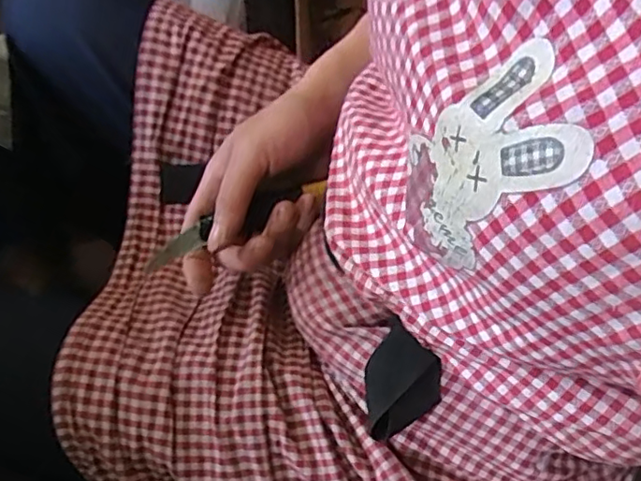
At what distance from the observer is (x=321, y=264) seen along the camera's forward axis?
1.228 ft

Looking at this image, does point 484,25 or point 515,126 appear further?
point 484,25

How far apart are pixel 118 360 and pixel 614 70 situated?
1.139 ft

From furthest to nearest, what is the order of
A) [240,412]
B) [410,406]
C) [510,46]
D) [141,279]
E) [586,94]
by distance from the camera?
[141,279] → [240,412] → [410,406] → [510,46] → [586,94]

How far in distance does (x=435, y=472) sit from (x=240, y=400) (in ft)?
0.458

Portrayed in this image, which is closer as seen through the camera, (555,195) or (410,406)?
(555,195)

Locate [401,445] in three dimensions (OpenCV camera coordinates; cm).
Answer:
(5.4, 13.6, 36.0)

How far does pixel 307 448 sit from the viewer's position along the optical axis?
37.0 cm

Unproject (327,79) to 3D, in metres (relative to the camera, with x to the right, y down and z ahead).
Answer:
(0.006, -0.102, 0.402)

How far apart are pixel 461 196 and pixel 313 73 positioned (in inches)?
8.83

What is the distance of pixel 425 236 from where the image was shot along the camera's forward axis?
0.792 feet

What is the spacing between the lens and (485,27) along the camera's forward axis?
215mm

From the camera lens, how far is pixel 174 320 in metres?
0.432

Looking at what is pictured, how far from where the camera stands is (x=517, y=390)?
0.913ft

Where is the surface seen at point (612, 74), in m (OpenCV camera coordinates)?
(0.084, -0.046, 0.170)

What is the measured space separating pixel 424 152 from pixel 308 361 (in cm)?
21.7

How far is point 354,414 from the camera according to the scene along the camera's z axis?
37.4cm

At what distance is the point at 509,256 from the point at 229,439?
9.86 inches

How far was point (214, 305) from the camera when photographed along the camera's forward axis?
1.447 feet

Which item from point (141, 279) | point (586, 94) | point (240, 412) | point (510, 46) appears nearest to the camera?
point (586, 94)

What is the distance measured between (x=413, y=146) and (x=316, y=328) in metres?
0.165

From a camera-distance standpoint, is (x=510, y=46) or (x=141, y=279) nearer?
(x=510, y=46)

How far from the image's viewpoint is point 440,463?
0.362m
